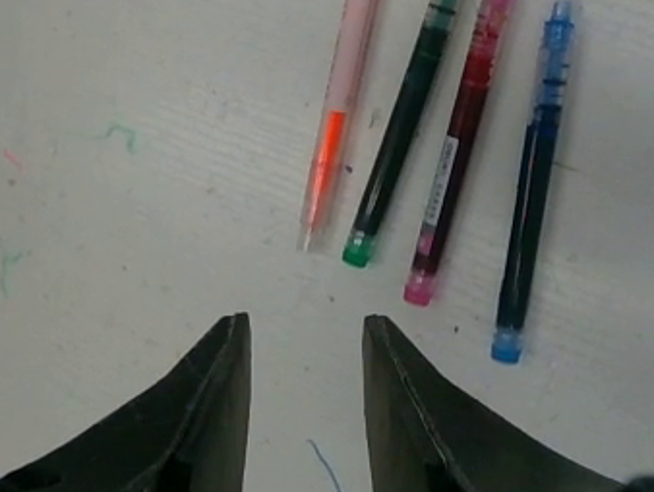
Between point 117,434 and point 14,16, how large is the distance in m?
0.276

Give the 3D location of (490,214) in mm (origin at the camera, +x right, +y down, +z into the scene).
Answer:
(54, -11, 252)

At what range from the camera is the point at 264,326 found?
0.968 feet

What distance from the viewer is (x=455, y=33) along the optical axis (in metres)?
0.242

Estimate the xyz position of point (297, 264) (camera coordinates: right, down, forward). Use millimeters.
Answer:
(-11, 6, 284)

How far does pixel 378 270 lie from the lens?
0.272m

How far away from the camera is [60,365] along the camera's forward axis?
1.117ft

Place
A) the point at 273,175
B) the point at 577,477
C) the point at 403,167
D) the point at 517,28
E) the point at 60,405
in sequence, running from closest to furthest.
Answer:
the point at 577,477, the point at 517,28, the point at 403,167, the point at 273,175, the point at 60,405

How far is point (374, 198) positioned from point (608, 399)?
99 millimetres

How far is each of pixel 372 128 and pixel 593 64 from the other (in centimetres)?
7.4

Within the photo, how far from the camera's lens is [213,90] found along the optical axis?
281 mm

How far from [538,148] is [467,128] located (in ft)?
0.075

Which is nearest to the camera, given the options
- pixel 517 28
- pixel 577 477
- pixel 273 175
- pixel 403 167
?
pixel 577 477

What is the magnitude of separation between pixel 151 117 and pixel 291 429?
13.2cm

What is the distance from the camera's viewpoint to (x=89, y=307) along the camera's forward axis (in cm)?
32.7

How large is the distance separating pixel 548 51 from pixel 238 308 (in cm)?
14.9

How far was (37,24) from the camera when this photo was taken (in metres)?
0.305

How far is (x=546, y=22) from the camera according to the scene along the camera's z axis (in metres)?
0.227

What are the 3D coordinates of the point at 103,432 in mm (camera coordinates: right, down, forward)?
(-25, 20, 86)

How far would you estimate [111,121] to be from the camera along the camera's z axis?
0.990 ft

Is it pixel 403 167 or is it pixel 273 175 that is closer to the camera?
pixel 403 167

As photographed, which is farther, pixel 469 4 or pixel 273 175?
pixel 273 175
